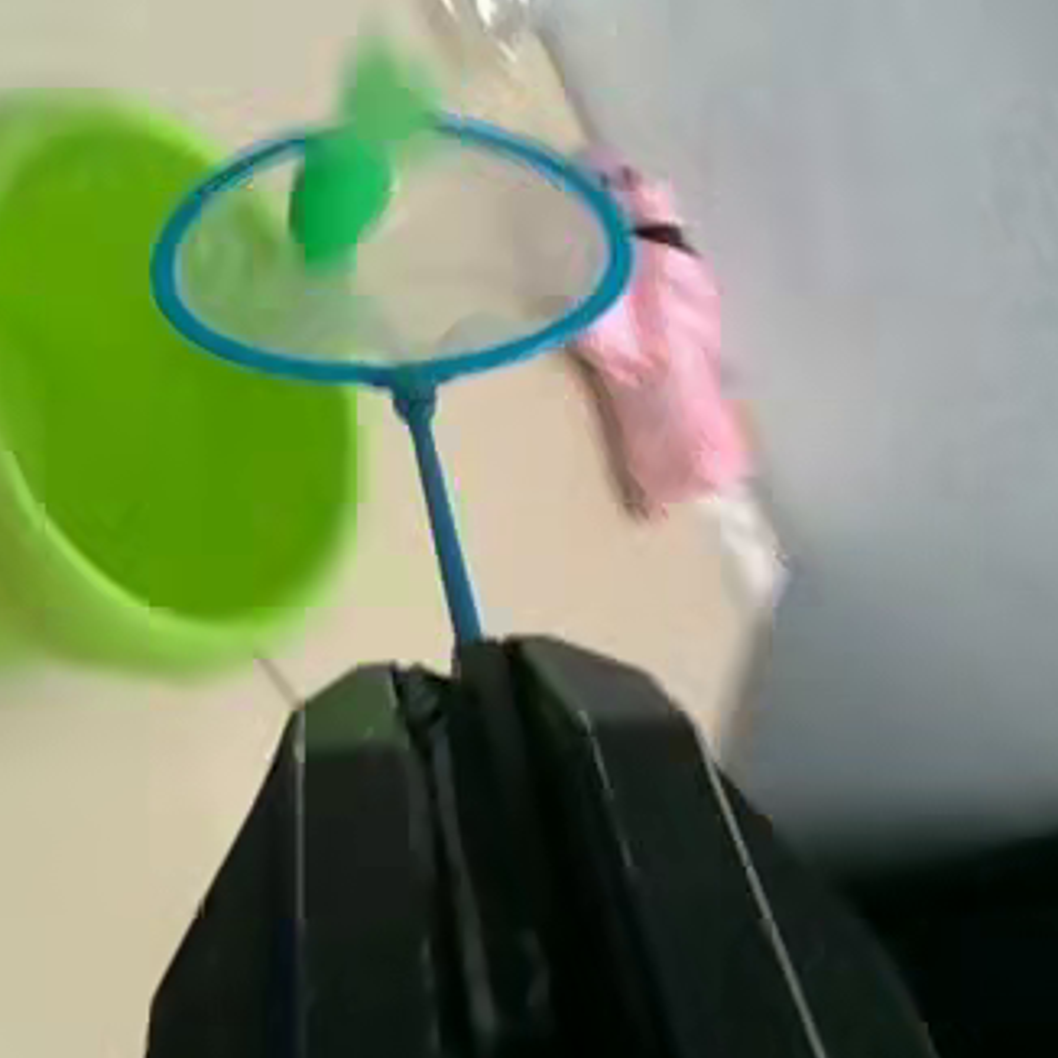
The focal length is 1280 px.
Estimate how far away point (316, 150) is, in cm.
21.2
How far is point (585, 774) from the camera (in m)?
0.069
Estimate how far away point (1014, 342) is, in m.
0.695
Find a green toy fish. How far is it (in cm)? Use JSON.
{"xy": [352, 170], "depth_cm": 21.1}
